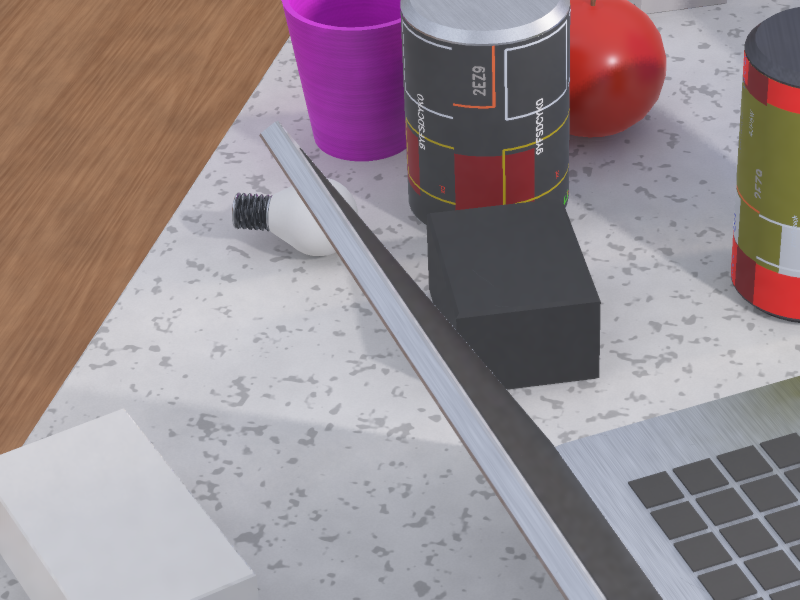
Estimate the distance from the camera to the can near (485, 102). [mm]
Depth: 965 millimeters.
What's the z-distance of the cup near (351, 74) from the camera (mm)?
1038 millimeters from the camera.
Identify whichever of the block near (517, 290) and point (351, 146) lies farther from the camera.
Probably point (351, 146).
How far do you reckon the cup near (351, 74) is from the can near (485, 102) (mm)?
I get 96 millimeters.
